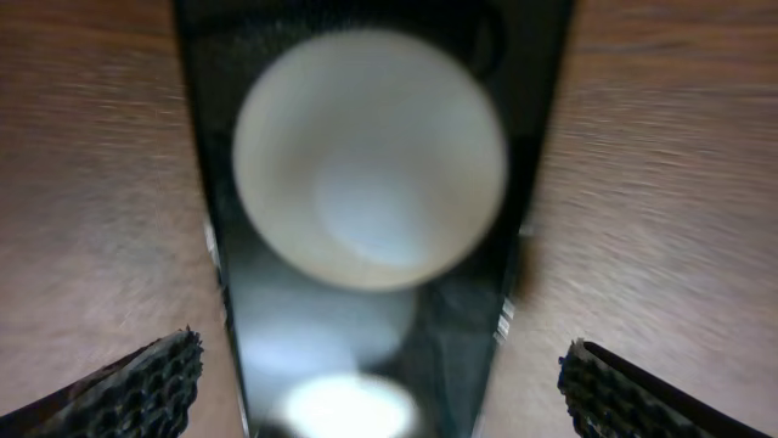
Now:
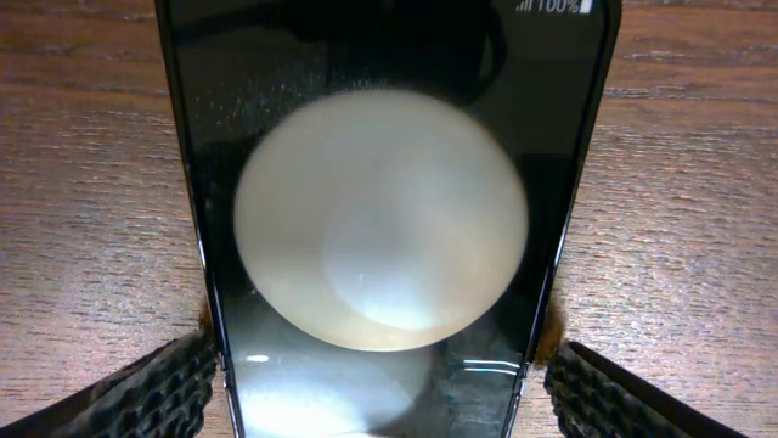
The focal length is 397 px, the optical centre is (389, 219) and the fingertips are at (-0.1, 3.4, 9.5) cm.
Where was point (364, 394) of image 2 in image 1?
[354, 332]
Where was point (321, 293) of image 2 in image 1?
[315, 230]
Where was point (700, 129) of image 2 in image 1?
[680, 86]
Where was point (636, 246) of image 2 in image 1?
[617, 198]
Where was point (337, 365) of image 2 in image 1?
[329, 303]
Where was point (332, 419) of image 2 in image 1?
[324, 356]
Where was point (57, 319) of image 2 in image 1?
[74, 257]
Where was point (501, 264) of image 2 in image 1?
[483, 211]
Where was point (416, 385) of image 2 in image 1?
[403, 322]
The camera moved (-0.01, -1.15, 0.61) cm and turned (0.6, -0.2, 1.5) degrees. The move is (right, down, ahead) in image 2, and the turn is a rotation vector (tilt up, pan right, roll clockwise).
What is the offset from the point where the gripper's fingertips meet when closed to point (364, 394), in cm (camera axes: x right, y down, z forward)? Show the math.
Match in image 1: (354, 332)
Lens distortion: small
Without the rotation = (354, 332) rotated by (-0.6, 0.2, -1.5) degrees = (358, 337)
Shift in y = 337 - 394 = -57 px
Pixels from centre = 337 - 219 = 118 px
Depth = (focal length * move down - pixels from centre * move ahead) / shift = (397 * (-1.15) - 118 * 0.61) / (-57) = (-456.55 - 71.98) / (-57) = -528.53 / (-57) = 9.3 cm
Right of the camera = (x - centre x) * depth / focal length = (364 - 389) * 9.3 / 397 = -0.6 cm
Down from the camera = (y - centre y) * depth / focal length = (394 - 219) * 9.3 / 397 = 4.1 cm
Offset = (right, down, depth) - fingertips = (-0.6, 4.1, 9.3) - (-0.1, 3.4, 9.5) = (-0.5, 0.7, -0.2) cm
Between the fingers? yes
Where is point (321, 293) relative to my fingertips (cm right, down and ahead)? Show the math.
Match in image 1: (315, 230)
Lens distortion: small
Without the rotation = (315, 230) rotated by (-0.6, 0.2, -1.5) degrees = (317, 236)
Shift in y = 236 - 293 = -57 px
Pixels from centre = 236 - 219 = 17 px
Depth = (focal length * move down - pixels from centre * move ahead) / shift = (397 * (-1.15) - 17 * 0.61) / (-57) = (-456.55 - 10.37) / (-57) = -466.92 / (-57) = 8.2 cm
Right of the camera = (x - centre x) * depth / focal length = (321 - 389) * 8.2 / 397 = -1.4 cm
Down from the camera = (y - centre y) * depth / focal length = (293 - 219) * 8.2 / 397 = 1.5 cm
Offset = (right, down, depth) - fingertips = (-1.4, 1.5, 8.2) - (-0.1, 3.4, 9.5) = (-1.3, -1.9, -1.3) cm
Between the fingers? no
